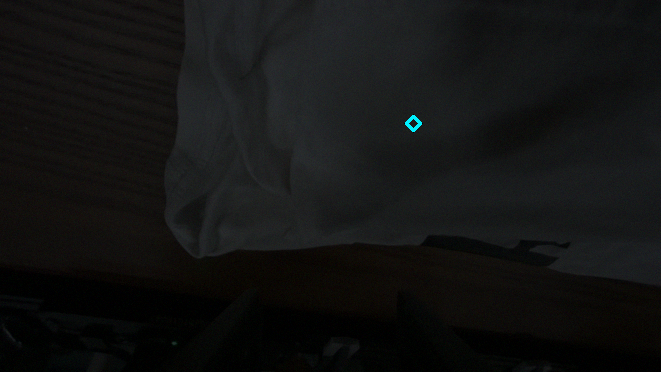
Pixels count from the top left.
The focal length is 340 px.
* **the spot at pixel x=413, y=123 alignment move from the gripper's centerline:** 1.3 inches right; 1.5 inches up
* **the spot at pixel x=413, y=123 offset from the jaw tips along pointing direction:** 2.1 inches
